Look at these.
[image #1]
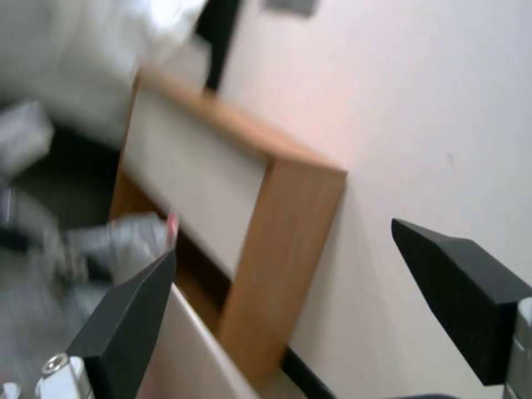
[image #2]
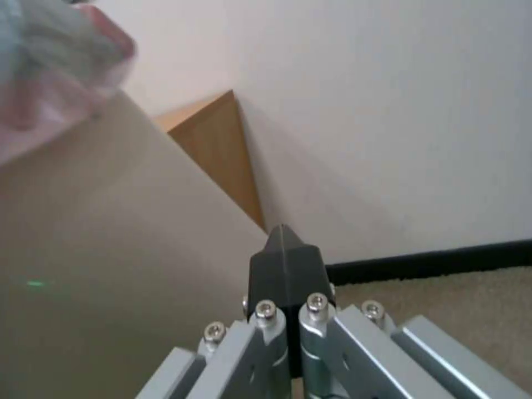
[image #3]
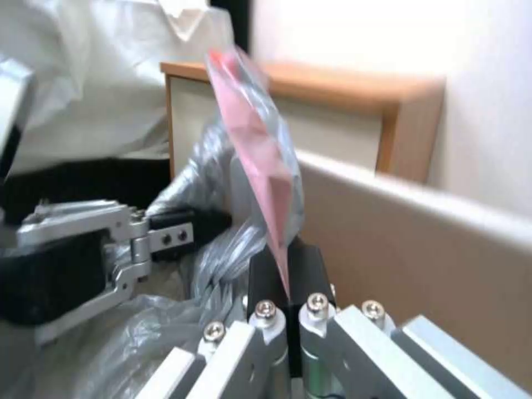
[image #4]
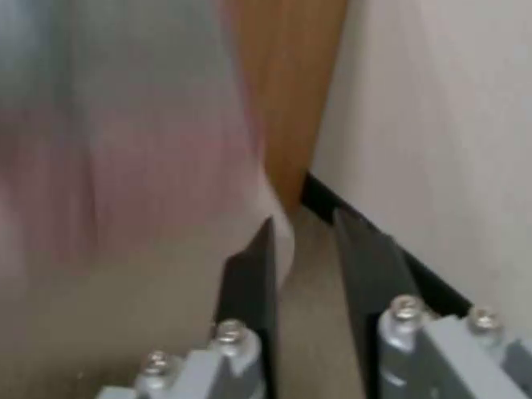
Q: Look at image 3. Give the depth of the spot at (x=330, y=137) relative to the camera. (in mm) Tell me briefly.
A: 288mm.
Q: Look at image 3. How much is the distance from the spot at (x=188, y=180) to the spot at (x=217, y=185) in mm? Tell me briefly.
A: Approximately 21mm.
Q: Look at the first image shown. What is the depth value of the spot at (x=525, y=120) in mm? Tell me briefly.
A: Somewhere near 459mm.
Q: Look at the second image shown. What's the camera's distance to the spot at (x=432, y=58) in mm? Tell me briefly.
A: Estimated at 501mm.
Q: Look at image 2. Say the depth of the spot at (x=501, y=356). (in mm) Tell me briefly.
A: It's 484mm away.
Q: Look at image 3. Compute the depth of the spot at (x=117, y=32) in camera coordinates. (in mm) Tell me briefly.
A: Estimated at 452mm.
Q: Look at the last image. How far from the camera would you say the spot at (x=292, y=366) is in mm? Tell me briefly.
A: Roughly 566mm.
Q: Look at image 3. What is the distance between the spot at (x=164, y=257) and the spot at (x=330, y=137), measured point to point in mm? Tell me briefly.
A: Roughly 202mm.
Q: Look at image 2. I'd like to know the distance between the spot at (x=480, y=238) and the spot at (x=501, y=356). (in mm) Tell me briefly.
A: That's roughly 190mm.
